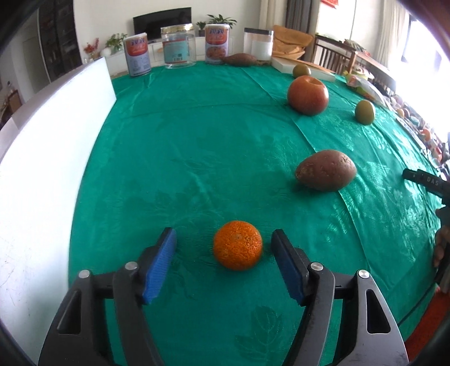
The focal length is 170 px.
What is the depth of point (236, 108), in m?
0.230
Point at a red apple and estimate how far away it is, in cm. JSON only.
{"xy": [308, 96], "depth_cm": 20.2}
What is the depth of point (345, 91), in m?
0.361
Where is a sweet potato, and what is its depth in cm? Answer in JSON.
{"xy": [240, 60], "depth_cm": 35.8}
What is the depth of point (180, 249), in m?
0.116
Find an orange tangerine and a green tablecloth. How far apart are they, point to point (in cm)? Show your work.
Orange tangerine: at (238, 245), depth: about 9.7 cm
Green tablecloth: at (197, 141), depth: about 18.4 cm
Difference across the image: about 9.2 cm
Depth difference = 18.4 - 9.7 = 8.7 cm
Straight-line distance = sqrt(difference across the image^2 + depth difference^2) = sqrt(9.2^2 + 8.7^2) = 12.7 cm
